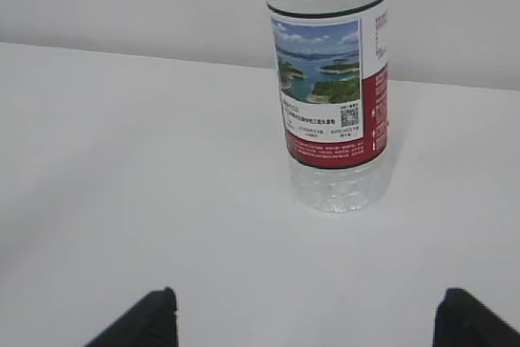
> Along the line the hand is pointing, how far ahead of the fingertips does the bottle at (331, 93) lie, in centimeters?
16.7 centimeters
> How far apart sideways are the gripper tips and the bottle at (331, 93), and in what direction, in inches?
right: 0.7 inches
